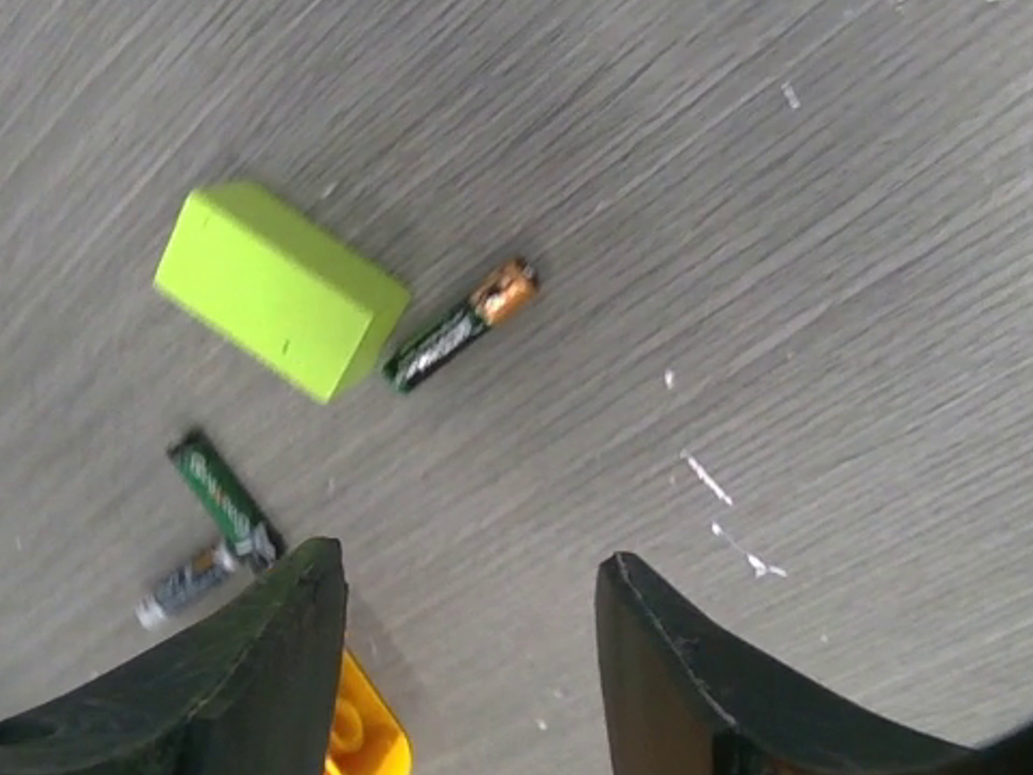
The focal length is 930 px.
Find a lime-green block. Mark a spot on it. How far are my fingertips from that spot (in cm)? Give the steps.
Where the fingertips would meet: at (468, 574), depth: about 14.9 cm
Lime-green block: at (257, 270), depth: about 20.5 cm
Ahead = object depth - fingertip depth = 20.5 - 14.9 = 5.6 cm
Right of the fingertips: about -4.8 cm
Down from the fingertips: about -6.1 cm
Total distance = sqrt(ahead^2 + right^2 + down^2) = sqrt(5.6^2 + (-4.8)^2 + (-6.1)^2) = 9.6 cm
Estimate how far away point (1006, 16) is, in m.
0.171
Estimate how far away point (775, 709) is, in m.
0.084
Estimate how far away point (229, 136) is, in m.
0.223
